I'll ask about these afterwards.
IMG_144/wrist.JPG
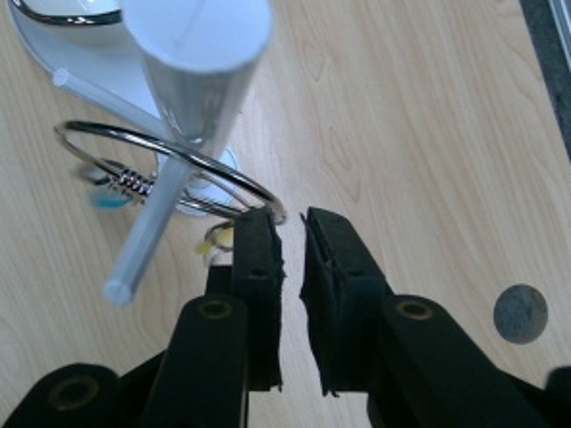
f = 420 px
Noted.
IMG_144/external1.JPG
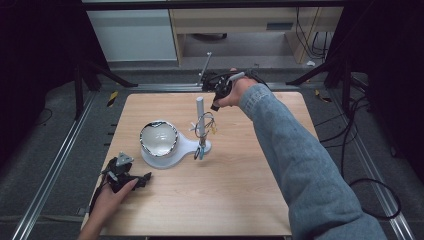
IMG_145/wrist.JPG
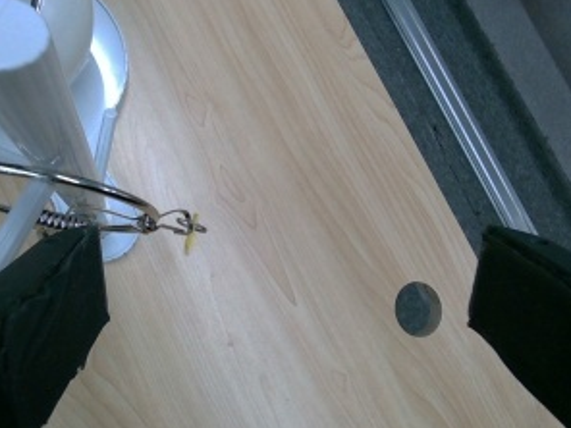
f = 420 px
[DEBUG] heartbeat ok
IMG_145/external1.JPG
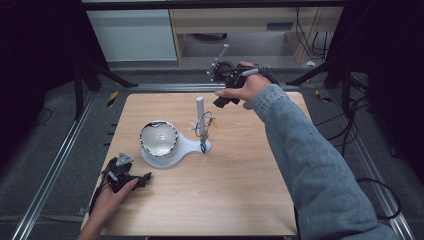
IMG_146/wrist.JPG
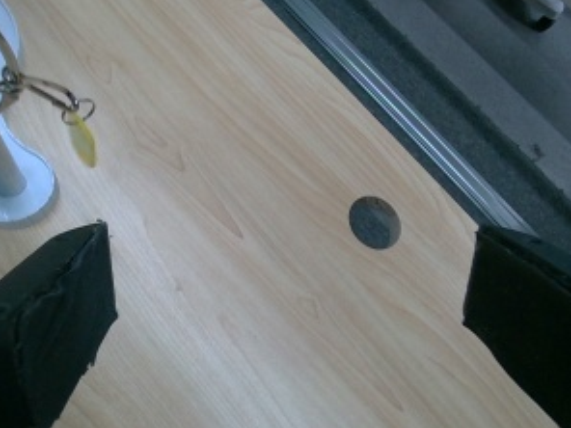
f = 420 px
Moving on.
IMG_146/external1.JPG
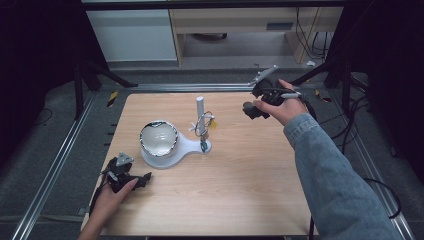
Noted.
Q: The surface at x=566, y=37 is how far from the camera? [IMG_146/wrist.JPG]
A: Close to 166.6 cm.
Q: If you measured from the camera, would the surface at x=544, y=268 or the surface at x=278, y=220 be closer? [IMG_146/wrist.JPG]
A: The surface at x=544, y=268.
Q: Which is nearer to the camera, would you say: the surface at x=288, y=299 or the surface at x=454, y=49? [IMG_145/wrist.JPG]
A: The closer one is the surface at x=288, y=299.
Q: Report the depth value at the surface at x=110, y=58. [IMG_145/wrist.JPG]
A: Roughly 32.7 cm.
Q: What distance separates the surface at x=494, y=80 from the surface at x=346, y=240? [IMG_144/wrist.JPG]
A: ~32.9 cm
